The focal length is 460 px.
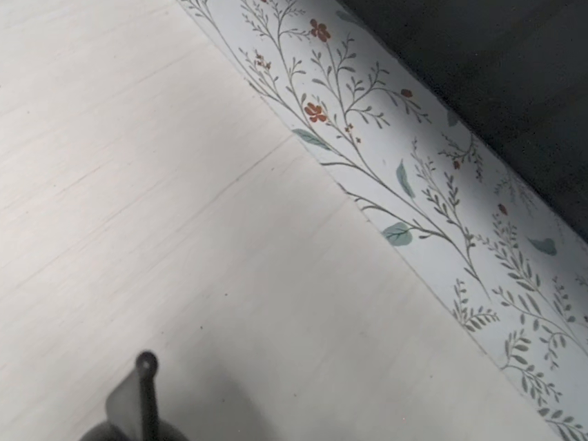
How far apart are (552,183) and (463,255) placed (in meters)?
0.147

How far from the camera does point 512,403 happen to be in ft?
0.721

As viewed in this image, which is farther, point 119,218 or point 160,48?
point 160,48

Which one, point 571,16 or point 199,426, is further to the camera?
point 571,16

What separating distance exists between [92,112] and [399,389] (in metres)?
0.152

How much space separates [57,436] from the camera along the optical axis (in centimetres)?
11.8

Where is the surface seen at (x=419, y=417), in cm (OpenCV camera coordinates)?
(4.3, 6.9, 19.1)

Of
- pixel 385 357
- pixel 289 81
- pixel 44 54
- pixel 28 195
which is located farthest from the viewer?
pixel 289 81

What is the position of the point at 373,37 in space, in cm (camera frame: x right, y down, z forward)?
(5.6, -13.6, 40.8)

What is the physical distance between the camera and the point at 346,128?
342 millimetres

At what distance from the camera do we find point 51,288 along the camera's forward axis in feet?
0.432

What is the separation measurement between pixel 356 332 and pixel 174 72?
0.123 metres

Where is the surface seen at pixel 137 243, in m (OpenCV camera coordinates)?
(-0.054, 0.007, 0.154)

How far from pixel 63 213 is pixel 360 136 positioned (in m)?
0.240

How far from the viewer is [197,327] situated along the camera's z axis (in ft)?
0.508

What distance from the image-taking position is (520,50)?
40.8 cm

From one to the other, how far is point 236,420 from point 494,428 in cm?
11.1

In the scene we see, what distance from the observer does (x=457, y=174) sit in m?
0.383

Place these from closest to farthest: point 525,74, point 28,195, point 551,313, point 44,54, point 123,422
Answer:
point 123,422, point 28,195, point 44,54, point 551,313, point 525,74

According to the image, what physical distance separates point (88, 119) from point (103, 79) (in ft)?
0.065

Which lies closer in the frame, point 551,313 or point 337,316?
point 337,316

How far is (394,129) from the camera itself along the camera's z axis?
368mm

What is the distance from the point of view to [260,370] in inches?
6.37
